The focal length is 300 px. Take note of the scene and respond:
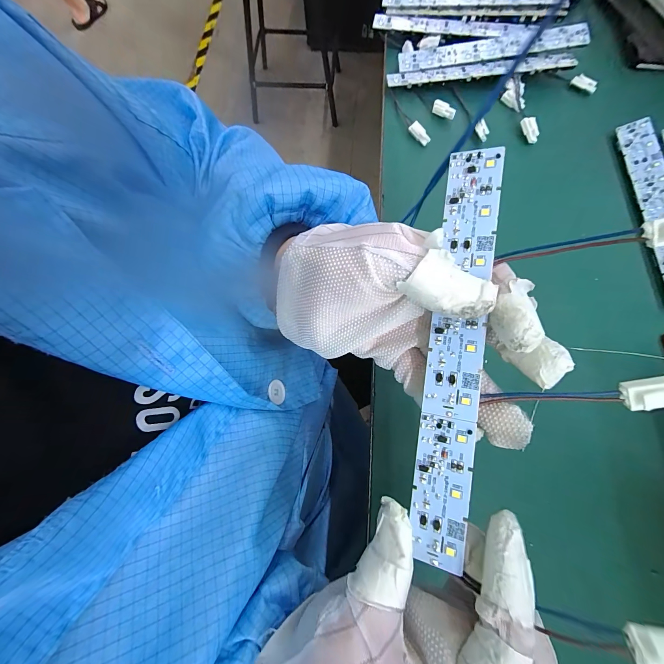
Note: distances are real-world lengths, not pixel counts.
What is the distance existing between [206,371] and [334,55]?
6.597 ft

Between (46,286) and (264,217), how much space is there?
108mm

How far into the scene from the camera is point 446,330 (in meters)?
0.142

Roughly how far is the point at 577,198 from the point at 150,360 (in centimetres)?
42.7

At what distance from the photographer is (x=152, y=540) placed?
156 mm

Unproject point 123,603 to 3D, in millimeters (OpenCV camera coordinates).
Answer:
(-97, 126, 139)

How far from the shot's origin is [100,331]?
0.430ft

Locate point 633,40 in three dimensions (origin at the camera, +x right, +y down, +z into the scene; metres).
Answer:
(0.350, -0.338, 0.346)

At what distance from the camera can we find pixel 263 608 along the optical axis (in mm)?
158

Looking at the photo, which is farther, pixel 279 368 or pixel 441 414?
pixel 279 368

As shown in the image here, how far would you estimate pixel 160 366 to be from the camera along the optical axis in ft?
0.499

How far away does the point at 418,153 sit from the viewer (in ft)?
1.053

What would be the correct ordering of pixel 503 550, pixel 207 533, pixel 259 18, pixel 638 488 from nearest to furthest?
pixel 503 550 < pixel 207 533 < pixel 638 488 < pixel 259 18

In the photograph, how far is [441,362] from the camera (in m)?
0.141

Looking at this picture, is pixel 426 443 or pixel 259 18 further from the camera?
pixel 259 18

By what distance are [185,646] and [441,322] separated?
0.184 meters

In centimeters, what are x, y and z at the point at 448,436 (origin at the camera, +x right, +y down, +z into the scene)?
(5.3, 4.8, 13.6)

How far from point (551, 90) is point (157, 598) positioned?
0.545 meters

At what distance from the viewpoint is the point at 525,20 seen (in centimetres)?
33.5

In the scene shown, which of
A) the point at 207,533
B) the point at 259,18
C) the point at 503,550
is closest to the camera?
the point at 503,550

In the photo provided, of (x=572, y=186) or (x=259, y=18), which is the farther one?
(x=259, y=18)

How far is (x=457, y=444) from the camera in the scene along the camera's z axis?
0.134 metres

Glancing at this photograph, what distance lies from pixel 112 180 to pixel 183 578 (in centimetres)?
21.2
